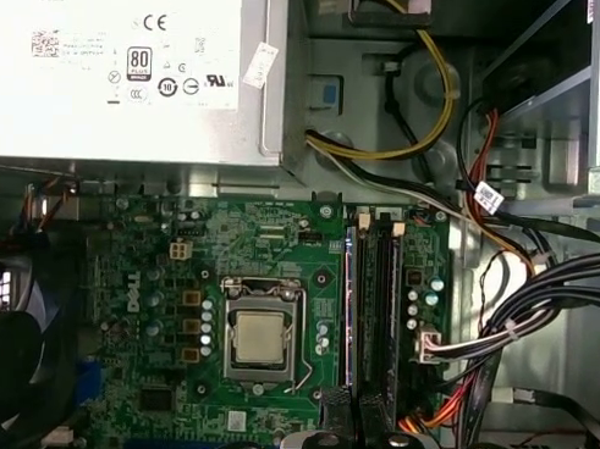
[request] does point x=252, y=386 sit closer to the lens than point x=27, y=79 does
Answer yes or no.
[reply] no
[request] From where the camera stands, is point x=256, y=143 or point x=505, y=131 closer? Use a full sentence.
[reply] Comparing point x=256, y=143 with point x=505, y=131, the nearer to the camera is point x=256, y=143.
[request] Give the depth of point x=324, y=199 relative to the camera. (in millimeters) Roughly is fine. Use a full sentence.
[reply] Point x=324, y=199 appears at a camera distance of 315 mm.
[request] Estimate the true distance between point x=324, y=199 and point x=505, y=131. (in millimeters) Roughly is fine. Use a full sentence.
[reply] Taking depth into account, point x=324, y=199 and point x=505, y=131 are 119 mm apart.
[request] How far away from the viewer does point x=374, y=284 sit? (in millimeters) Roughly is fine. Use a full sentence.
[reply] The z-distance from the camera to point x=374, y=284 is 300 mm.
